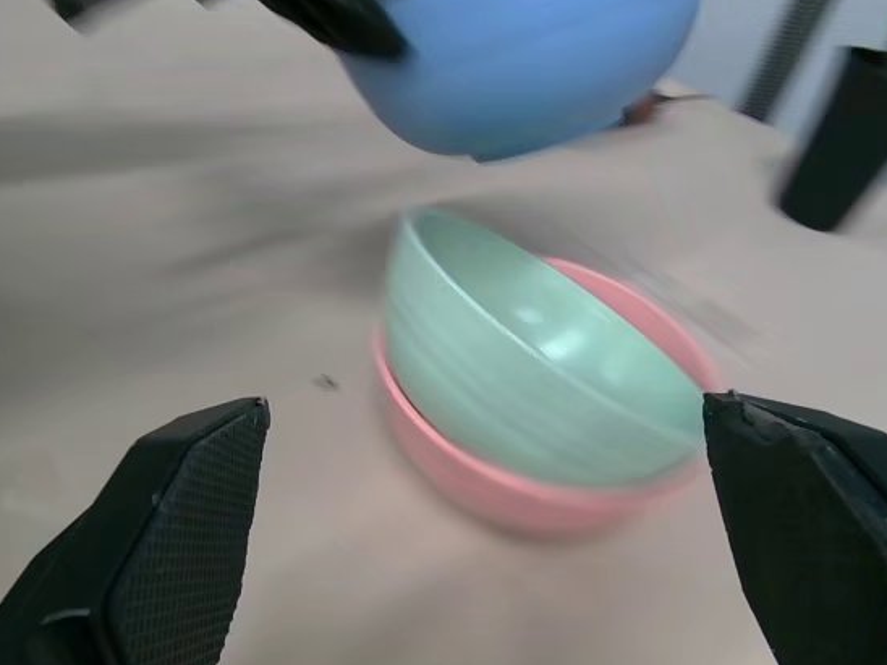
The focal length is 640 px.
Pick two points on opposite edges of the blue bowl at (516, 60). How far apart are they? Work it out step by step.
Real size ~ 12.7 cm
Endpoints: (342, 60), (674, 60)
Size in pixels = 674 - 342 = 332 px
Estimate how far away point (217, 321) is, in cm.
29.9
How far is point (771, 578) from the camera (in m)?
0.079
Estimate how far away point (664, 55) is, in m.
0.239
